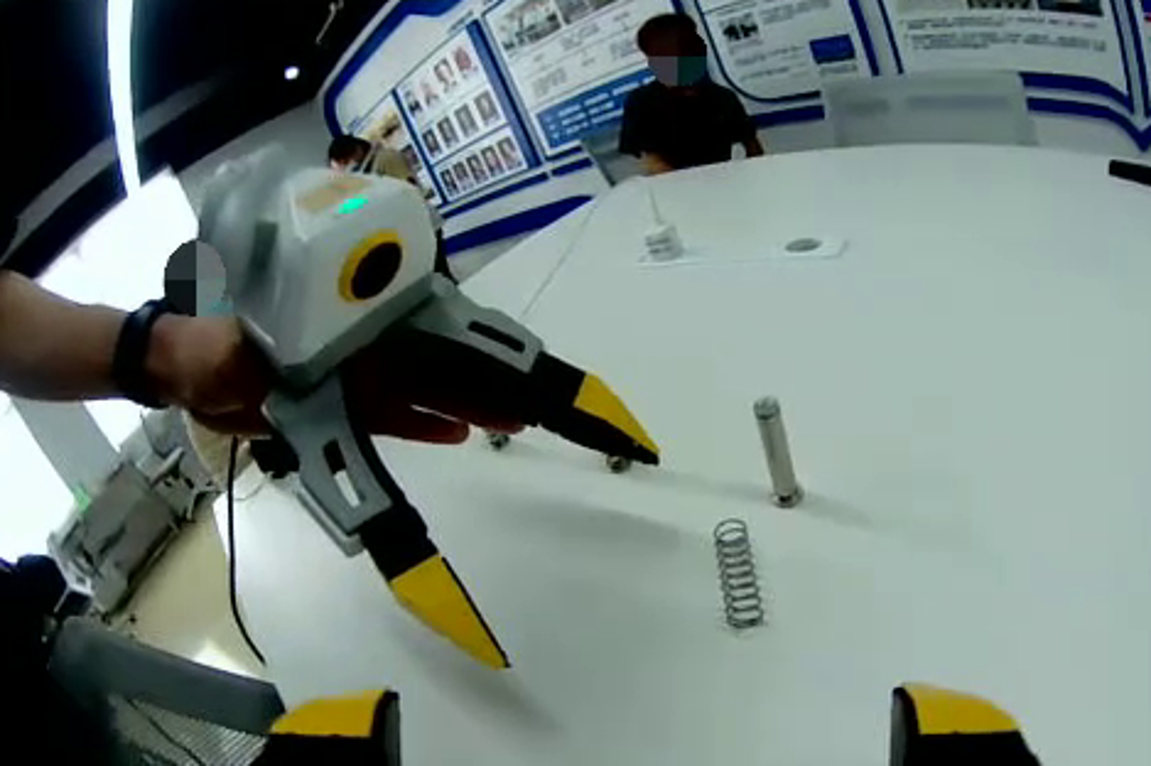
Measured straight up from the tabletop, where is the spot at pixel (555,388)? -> 9.5 centimeters
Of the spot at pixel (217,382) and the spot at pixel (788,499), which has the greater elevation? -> the spot at pixel (217,382)
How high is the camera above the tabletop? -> 18.9 centimeters
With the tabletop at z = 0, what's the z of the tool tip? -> 6.8 centimeters
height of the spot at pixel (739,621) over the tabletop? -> 0.0 centimeters
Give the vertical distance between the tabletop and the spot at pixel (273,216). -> 21.3 centimeters
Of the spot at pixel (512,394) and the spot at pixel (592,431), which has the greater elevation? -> the spot at pixel (512,394)
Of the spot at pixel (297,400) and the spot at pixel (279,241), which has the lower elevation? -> the spot at pixel (297,400)
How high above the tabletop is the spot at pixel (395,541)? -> 9.9 centimeters
